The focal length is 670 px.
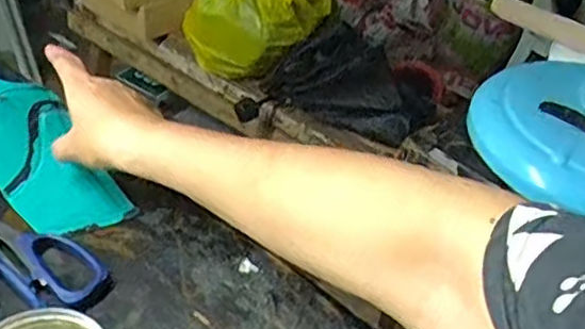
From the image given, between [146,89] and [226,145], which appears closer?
[226,145]

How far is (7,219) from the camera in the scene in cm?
49.4

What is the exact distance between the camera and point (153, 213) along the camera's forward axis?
1.685 feet

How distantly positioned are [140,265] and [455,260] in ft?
0.79

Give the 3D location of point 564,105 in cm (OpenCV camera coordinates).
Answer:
(30.5, -6.6, 74.8)

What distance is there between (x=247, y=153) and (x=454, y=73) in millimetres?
1706

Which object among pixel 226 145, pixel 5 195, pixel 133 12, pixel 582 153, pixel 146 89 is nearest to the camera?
pixel 226 145

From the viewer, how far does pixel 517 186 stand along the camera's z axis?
686mm

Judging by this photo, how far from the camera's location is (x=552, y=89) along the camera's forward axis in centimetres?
76.8

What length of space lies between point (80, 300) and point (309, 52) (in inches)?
28.75

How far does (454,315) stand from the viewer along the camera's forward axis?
1.045 feet

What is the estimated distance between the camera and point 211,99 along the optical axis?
49.92 inches

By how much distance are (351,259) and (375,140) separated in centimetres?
70.6

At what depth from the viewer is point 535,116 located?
0.72 meters

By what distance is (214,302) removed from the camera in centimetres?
44.6

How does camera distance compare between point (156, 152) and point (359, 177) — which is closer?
point (359, 177)

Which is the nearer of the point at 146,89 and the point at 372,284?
the point at 372,284

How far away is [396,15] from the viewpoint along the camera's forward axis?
222.1 cm

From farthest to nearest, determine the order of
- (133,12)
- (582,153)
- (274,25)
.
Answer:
(133,12) > (274,25) > (582,153)

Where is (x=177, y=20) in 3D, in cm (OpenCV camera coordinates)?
(-22.8, -28.5, 131.3)

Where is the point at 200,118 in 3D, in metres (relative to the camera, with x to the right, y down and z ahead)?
(-0.201, -0.101, 1.460)

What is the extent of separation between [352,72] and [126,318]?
701mm

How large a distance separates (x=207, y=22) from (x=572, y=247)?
2.984ft
